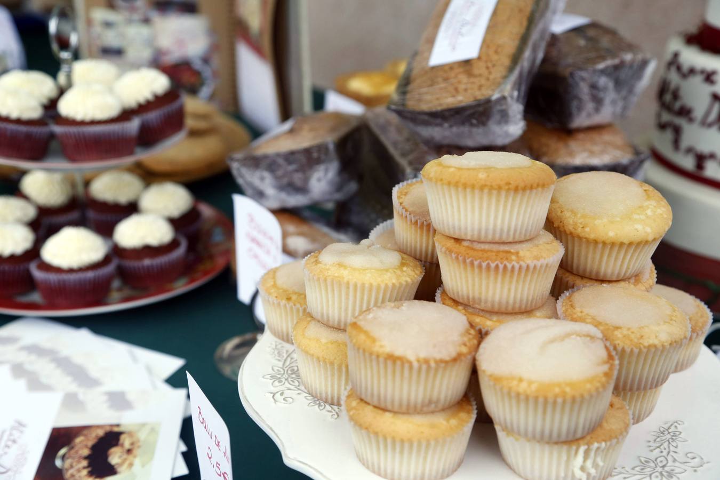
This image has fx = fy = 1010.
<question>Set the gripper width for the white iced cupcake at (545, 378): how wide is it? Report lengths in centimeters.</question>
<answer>About 6.8cm.</answer>
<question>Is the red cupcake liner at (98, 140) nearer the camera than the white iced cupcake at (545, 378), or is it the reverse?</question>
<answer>The white iced cupcake.</answer>
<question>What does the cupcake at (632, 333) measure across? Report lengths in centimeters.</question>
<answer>About 6.5cm.</answer>
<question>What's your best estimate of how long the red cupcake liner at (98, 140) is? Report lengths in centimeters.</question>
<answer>About 6.5cm.</answer>
